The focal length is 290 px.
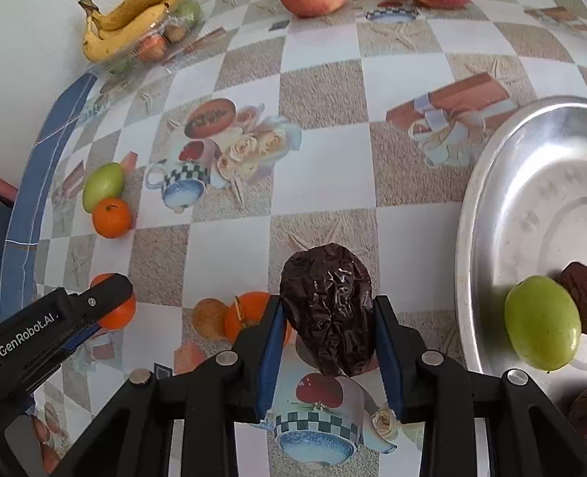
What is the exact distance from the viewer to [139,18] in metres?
0.250

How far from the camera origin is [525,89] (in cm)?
13.8

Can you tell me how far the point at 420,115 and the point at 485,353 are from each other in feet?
0.481

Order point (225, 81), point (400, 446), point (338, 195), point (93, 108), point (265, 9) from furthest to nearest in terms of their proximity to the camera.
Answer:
point (93, 108)
point (265, 9)
point (225, 81)
point (338, 195)
point (400, 446)

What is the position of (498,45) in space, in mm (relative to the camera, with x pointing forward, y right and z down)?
(152, 159, -155)

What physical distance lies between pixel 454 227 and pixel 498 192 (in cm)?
3.2

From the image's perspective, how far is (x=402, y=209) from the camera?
0.513 feet

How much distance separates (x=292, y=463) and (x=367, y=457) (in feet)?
0.146

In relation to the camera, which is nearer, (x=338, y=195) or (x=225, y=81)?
(x=338, y=195)

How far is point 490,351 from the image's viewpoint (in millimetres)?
111

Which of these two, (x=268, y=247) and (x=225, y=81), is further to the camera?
(x=225, y=81)

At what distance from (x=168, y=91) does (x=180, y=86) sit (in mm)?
18

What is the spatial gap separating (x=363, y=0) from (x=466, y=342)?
0.315 m

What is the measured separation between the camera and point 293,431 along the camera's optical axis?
5.54 inches

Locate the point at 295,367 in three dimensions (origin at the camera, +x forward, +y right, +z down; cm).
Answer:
(15.3, 0.0, 7.2)

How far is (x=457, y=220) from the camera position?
0.144 meters

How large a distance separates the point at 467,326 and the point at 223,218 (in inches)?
6.29

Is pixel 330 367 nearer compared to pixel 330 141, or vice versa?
pixel 330 367

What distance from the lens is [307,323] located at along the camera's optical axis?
0.106m

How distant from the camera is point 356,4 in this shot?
22.1 cm

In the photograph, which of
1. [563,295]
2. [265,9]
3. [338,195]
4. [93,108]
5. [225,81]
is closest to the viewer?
[563,295]

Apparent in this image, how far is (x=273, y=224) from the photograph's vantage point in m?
0.181

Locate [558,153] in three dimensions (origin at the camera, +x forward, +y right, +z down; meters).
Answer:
(0.122, 0.167, -0.054)
